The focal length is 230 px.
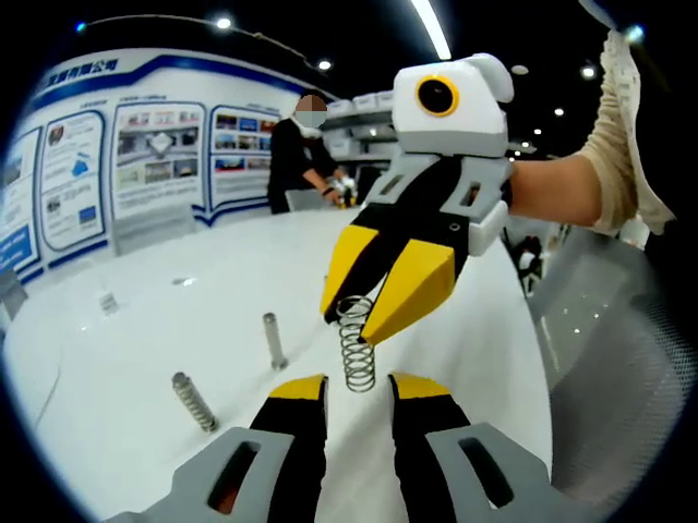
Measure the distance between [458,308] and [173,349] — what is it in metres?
0.38

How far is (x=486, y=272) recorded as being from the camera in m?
0.43

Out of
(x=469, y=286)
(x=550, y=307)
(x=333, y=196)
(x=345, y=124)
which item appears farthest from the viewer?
(x=345, y=124)

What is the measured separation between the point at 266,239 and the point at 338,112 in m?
2.45

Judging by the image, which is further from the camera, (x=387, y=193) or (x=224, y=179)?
(x=224, y=179)

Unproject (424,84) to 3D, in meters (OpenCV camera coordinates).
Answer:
(0.042, -0.106, 0.100)

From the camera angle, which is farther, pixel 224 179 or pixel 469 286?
pixel 224 179

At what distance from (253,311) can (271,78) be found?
300.3cm

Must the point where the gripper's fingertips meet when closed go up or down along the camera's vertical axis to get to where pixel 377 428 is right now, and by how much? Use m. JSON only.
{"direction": "down", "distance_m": 0.063}

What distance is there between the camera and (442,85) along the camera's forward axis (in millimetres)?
95

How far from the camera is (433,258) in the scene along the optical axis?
85 mm

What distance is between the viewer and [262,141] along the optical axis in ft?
7.22

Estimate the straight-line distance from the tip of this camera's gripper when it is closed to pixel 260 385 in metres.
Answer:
0.12

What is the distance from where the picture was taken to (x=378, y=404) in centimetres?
16.3

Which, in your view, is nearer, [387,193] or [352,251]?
[352,251]

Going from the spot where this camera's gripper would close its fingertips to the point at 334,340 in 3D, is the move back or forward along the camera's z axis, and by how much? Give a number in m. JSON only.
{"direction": "forward", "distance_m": 0.130}

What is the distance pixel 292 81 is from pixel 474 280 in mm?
3283

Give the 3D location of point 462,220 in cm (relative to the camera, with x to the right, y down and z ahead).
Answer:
(4.9, -2.0, 9.4)

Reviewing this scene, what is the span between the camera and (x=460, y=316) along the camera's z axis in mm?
285

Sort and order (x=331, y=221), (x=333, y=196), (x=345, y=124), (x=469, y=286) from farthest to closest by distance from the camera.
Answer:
(x=345, y=124), (x=333, y=196), (x=331, y=221), (x=469, y=286)

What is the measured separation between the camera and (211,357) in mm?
199

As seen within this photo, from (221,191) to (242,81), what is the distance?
129.7 cm

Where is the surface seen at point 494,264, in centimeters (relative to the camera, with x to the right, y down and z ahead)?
(34.5, -0.4, 48.9)

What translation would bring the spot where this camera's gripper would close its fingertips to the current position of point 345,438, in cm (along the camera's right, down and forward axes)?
(-0.9, 6.6, 1.7)

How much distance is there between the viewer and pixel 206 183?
177.2 cm

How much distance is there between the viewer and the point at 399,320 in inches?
3.36

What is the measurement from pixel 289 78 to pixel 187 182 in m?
1.94
